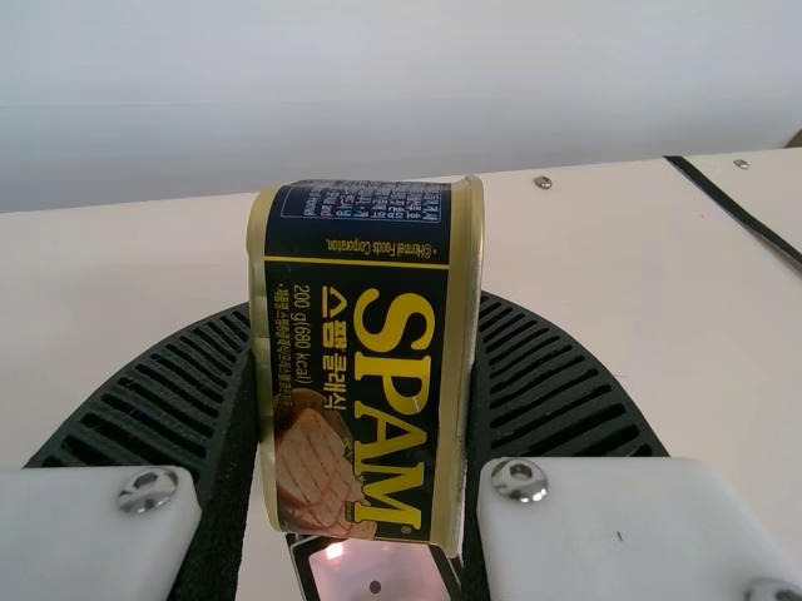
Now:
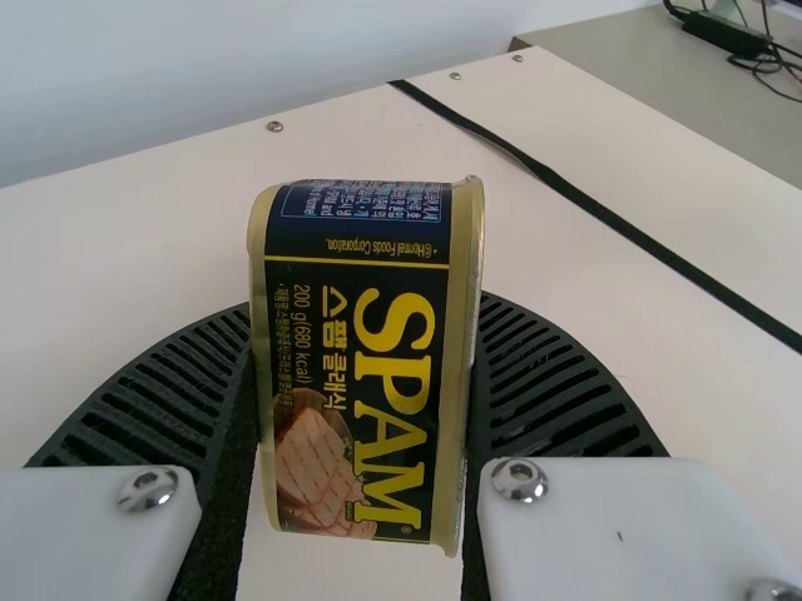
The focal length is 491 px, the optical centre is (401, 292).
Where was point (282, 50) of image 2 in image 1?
[562, 101]
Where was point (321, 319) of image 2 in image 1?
moved
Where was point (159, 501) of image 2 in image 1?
on the gripper
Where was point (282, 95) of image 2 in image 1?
[543, 146]
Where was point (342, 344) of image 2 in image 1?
moved
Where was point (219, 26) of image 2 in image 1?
[515, 66]
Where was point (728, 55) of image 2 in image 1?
out of view
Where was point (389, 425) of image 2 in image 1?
moved
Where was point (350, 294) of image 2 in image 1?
moved
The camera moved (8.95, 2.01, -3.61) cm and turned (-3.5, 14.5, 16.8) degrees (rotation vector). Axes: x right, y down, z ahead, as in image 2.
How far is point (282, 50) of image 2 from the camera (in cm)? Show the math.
Same point in image 1: (562, 101)
Lens distortion: small
Without the rotation = (562, 101) rotated by (3.5, -14.5, -16.8) degrees = (372, 53)
Disparity in x = 372 - 282 = 90 px
Pixels from centre = 372 - 401 = -29 px
Depth = (focal length * move right - pixels from centre * move ahead) / disparity = (491 * 8.95 - (-29) * (-3.61)) / 90 = (4394.45 - 104.69) / 90 = 4289.76 / 90 = 47.7 cm
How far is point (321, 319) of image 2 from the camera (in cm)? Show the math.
Same point in image 1: it moved, so can't triangulate
Depth ≈ 10.1 cm
